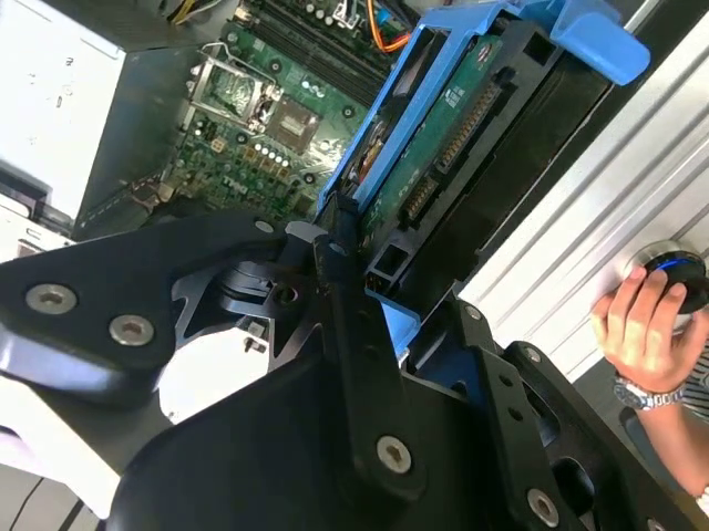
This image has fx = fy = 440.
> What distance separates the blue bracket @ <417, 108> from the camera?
About 13.9cm.
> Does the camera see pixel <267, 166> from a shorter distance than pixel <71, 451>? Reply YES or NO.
NO.
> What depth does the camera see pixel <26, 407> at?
About 6.6cm.
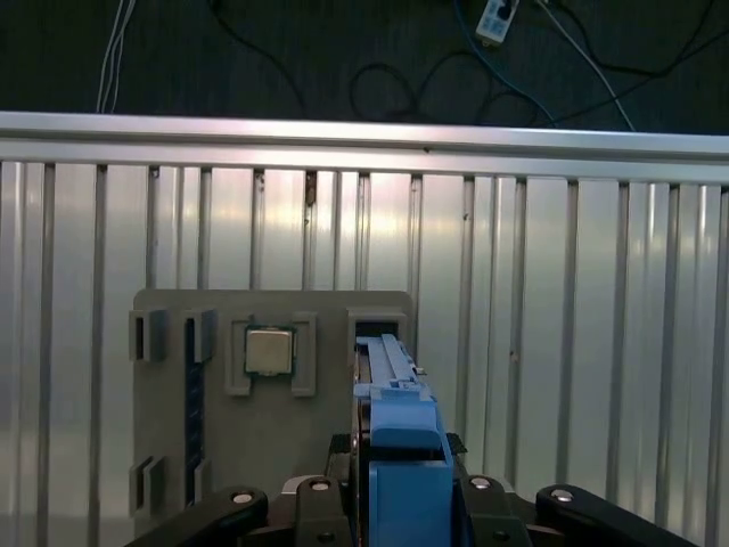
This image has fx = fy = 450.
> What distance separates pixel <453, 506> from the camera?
About 11.6cm.
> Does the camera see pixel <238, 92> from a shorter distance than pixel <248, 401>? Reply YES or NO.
NO.
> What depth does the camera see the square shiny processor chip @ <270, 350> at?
About 32.1cm.
